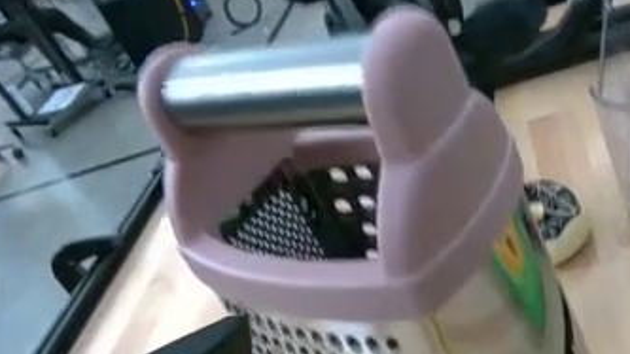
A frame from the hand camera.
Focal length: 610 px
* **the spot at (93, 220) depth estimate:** 316 centimeters.
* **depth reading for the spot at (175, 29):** 485 centimeters.
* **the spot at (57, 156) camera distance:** 426 centimeters.
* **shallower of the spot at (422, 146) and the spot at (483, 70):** The spot at (422, 146).
